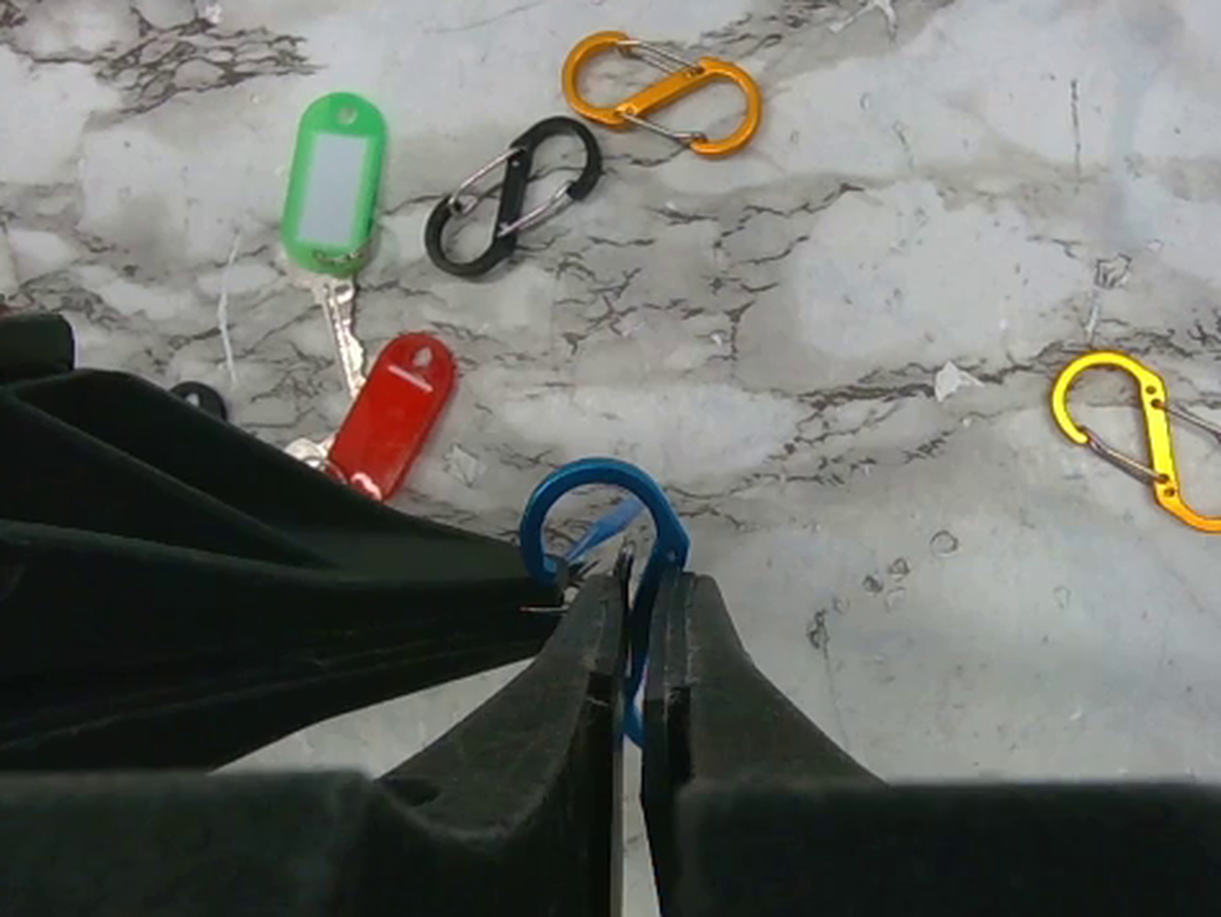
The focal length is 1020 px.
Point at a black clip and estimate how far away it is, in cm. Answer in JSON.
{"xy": [521, 155], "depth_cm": 25.6}
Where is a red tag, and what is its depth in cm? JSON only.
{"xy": [400, 400], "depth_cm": 26.1}
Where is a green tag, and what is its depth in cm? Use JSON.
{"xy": [333, 173], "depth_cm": 26.3}
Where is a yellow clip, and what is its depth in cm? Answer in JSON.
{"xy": [1157, 475], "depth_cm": 22.1}
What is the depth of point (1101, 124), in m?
0.23
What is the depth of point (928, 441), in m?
0.24
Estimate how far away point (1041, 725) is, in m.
0.23
